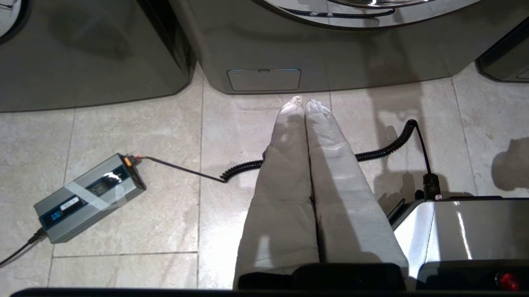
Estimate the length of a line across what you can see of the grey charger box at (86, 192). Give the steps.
Real size ≈ 10.6 cm
Endpoints: (77, 177), (103, 217)
Size in the image = sqrt((103 - 77)^2 + (217 - 177)^2) = 48 px
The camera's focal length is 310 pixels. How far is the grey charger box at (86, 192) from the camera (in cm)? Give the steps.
Depth = focal length * real size / size in the image = 310 * 10.6 / 48 = 68.5 cm
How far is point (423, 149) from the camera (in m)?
0.764
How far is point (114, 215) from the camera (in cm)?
72.4
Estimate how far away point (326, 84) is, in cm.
74.9
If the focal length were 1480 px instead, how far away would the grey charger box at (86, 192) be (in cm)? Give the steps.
Depth = focal length * real size / size in the image = 1480 * 10.6 / 48 = 326.8 cm
